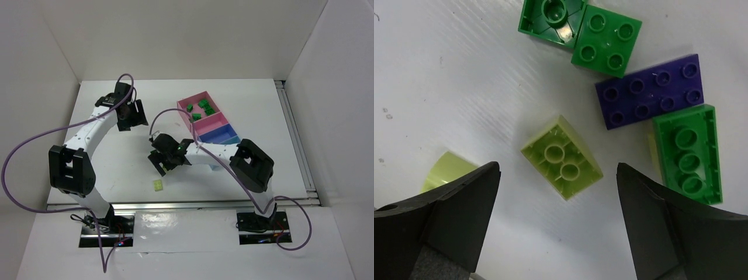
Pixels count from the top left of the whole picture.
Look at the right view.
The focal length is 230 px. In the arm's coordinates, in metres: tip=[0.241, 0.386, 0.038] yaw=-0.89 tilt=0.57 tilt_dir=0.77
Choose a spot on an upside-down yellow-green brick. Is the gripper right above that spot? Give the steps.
Upside-down yellow-green brick: pixel (561, 159)
Spot straight below the gripper: (557, 166)
Error right in the picture: about 0.002 m
Error up in the picture: about 0.006 m
Picture right, in the arm's axes = (cos(yaw), sin(yaw)) = (cos(-0.89), sin(-0.89)) = (0.629, -0.777)
Picture up, in the arm's axes = (-sin(yaw), cos(yaw)) = (0.777, 0.629)
Move = error right * picture right + error up * picture up = 0.002 * (0.629, -0.777) + 0.006 * (0.777, 0.629) = (0.006, 0.002) m
Target = tip + move = (0.241, 0.386) + (0.006, 0.002) = (0.247, 0.388) m
Distance to move = sqrt(0.006^2 + 0.002^2) = 0.006 m
Lined up (within 0.02 m)? 0.006 < 0.02, so yes
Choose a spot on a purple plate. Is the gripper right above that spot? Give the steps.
Purple plate: pixel (649, 91)
Spot straight below the gripper: (557, 166)
Error right in the picture: about 0.057 m
Error up in the picture: about 0.048 m
Picture right, in the arm's axes = (cos(yaw), sin(yaw)) = (cos(-0.89), sin(-0.89)) = (0.629, -0.777)
Picture up, in the arm's axes = (-sin(yaw), cos(yaw)) = (0.777, 0.629)
Move = error right * picture right + error up * picture up = 0.057 * (0.629, -0.777) + 0.048 * (0.777, 0.629) = (0.073, -0.014) m
Target = tip + move = (0.241, 0.386) + (0.073, -0.014) = (0.314, 0.372) m
Distance to move = sqrt(0.073^2 + (-0.014)^2) = 0.074 m
Lined up (within 0.02 m)? 0.074 >= 0.02, so no
